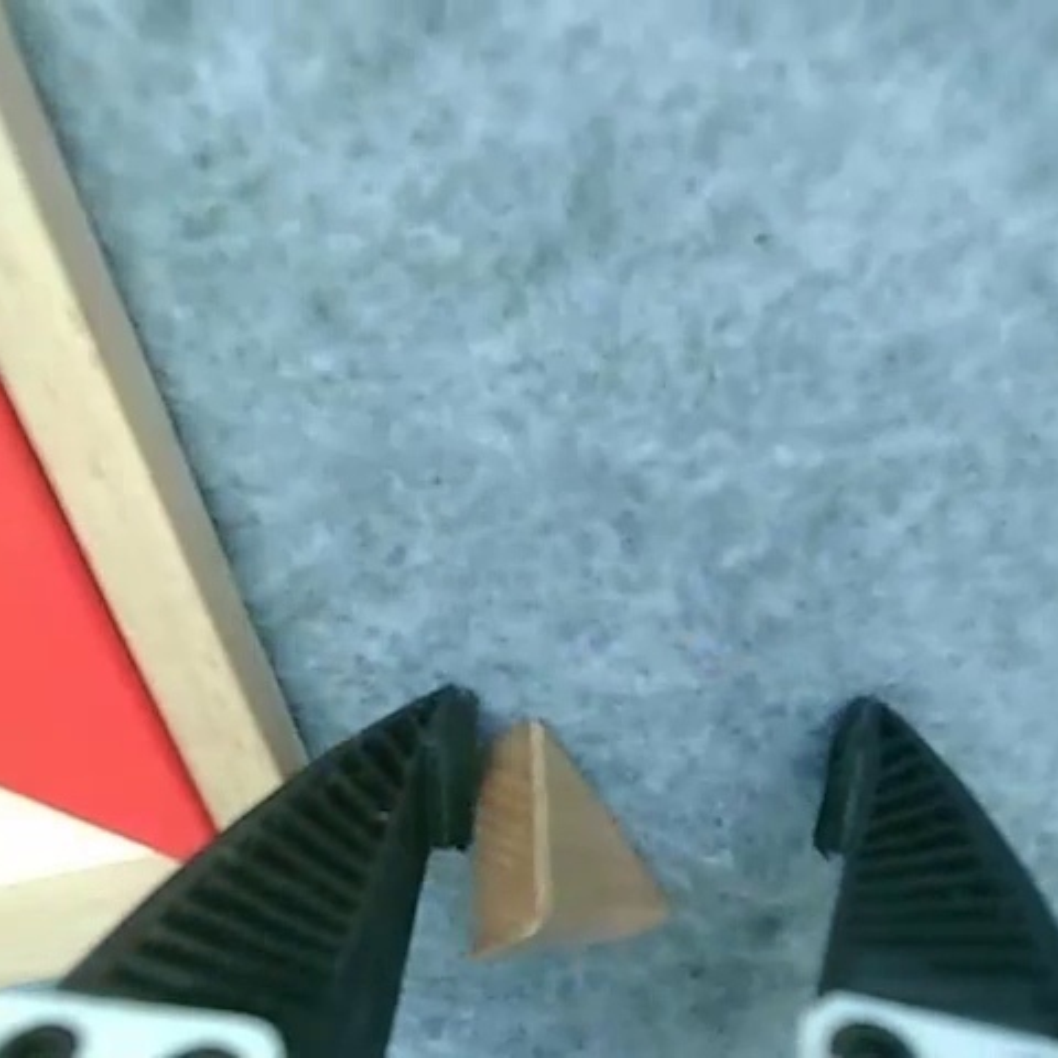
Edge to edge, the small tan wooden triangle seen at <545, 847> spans two centimetres.
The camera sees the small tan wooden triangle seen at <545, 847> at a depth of ten centimetres.
